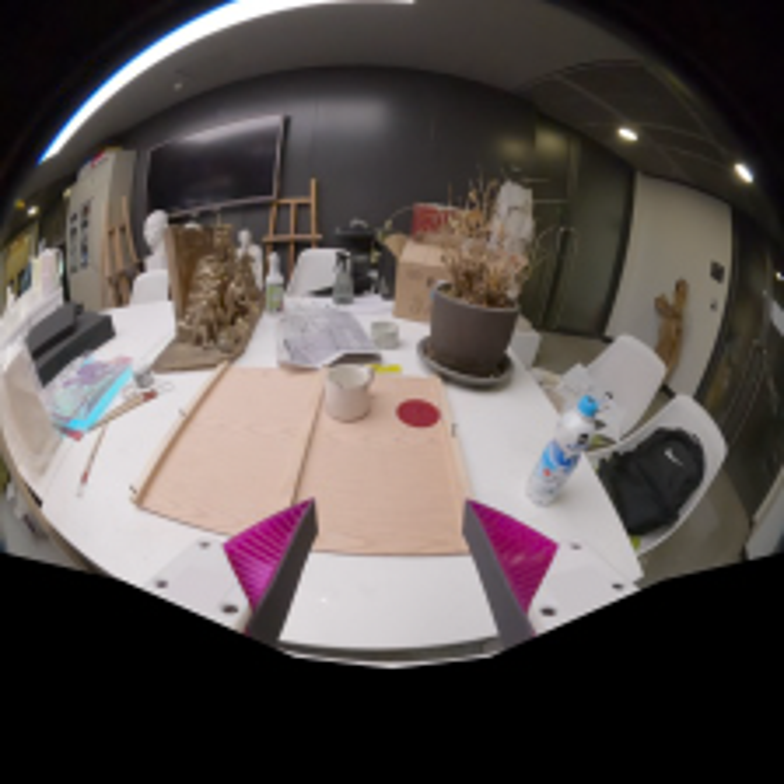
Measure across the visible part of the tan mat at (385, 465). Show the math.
Physical span ≈ 26.2 cm
Endpoints: (306, 465), (460, 465)
Span in pixels = 460 − 306 = 154 px
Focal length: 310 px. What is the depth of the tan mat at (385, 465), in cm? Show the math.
Depth = focal length × physical span ÷ span in pixels = 310 × 26.2 ÷ 154 = 52.7 cm
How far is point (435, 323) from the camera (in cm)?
74.8
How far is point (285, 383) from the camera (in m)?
0.684
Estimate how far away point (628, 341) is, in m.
1.135
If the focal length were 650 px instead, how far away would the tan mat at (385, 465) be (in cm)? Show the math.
Depth = focal length × physical span ÷ span in pixels = 650 × 26.2 ÷ 154 = 110.6 cm
